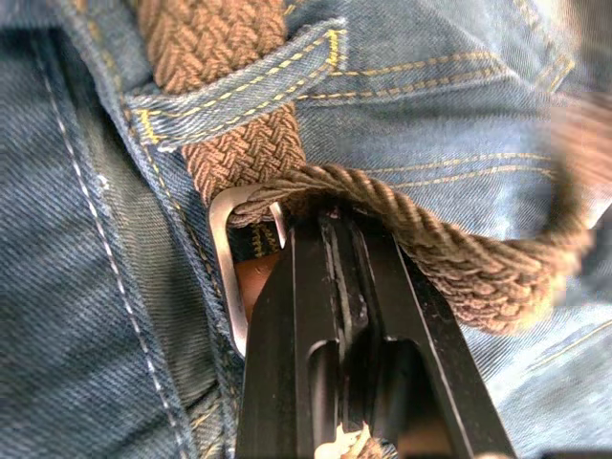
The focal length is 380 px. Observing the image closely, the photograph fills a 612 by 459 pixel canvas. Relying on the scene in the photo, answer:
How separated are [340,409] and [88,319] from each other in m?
0.06

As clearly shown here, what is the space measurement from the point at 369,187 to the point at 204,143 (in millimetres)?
43

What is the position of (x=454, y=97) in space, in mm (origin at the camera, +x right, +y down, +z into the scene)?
(49, -42, 124)

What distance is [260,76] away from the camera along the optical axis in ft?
0.30

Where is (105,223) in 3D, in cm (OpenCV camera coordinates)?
(-4.5, 0.0, 8.3)

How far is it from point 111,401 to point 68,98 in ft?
0.22

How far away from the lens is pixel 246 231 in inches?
3.86

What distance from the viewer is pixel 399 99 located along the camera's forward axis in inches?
4.58

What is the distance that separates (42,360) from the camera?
75mm

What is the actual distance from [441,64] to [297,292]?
9.8 cm

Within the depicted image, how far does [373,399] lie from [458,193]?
0.249 ft

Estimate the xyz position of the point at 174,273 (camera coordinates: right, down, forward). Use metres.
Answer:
(-0.033, 0.012, 0.093)

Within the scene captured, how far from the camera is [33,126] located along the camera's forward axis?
0.256ft

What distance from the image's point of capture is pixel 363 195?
77 mm

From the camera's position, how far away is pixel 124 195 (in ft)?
0.29

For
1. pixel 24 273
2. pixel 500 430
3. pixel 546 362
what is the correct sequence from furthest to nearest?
pixel 546 362 → pixel 24 273 → pixel 500 430

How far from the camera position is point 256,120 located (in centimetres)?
9.7

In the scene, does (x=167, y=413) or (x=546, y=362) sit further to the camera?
(x=546, y=362)

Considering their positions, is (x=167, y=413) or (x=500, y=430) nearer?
(x=500, y=430)

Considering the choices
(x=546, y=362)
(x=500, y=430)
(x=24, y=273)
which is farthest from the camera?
(x=546, y=362)

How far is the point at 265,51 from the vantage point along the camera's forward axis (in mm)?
91

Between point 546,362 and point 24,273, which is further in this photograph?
point 546,362

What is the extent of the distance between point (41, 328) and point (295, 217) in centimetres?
5.8
